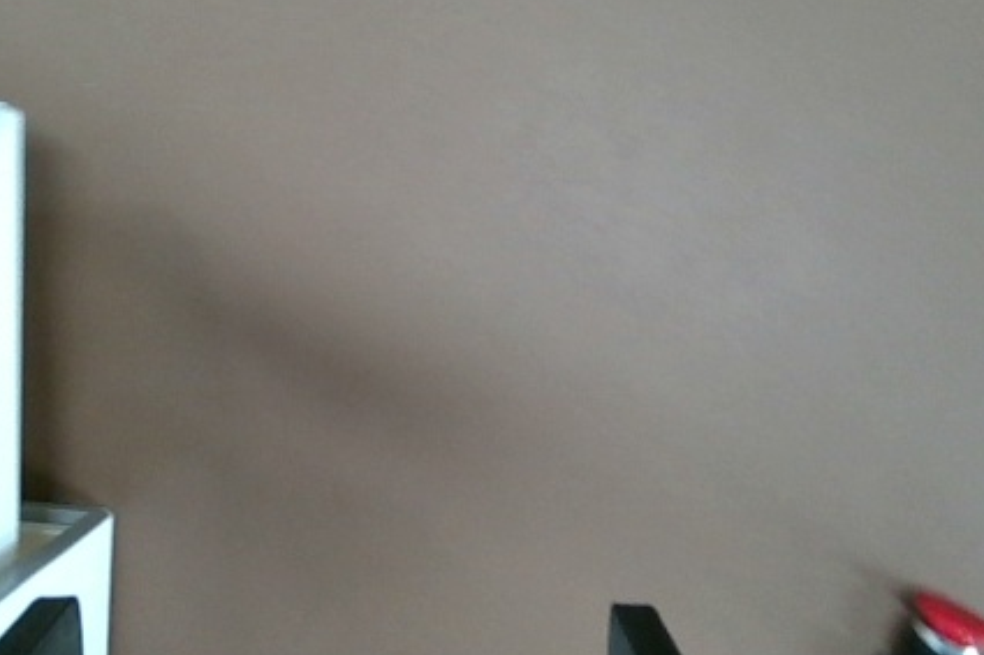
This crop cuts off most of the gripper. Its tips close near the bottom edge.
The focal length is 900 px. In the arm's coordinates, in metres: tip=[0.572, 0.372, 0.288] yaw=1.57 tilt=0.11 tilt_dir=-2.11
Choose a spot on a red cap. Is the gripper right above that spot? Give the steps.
Red cap: pixel (959, 626)
Going straight down, the gripper lands at: (441, 383)
Gap right in the image ≈ 0.245 m
Gap up in the image ≈ -0.112 m
Image right, in the arm's axes = (cos(yaw), sin(yaw)) = (cos(1.57), sin(1.57)) = (0.001, 1.000)
Image up, in the arm's axes = (-sin(yaw), cos(yaw)) = (-1.000, 0.001)
Move = gap right · image right + gap up · image up = 0.245 · (0.001, 1.000) + (-0.112) · (-1.000, 0.001) = (0.112, 0.245) m
New position = tip + move = (0.572, 0.372) + (0.112, 0.245) = (0.684, 0.617) m
Length of the move = √(0.112² + 0.245²) = 0.269 m
Lined up (within 0.02 m)? 0.269 ≥ 0.02, so no
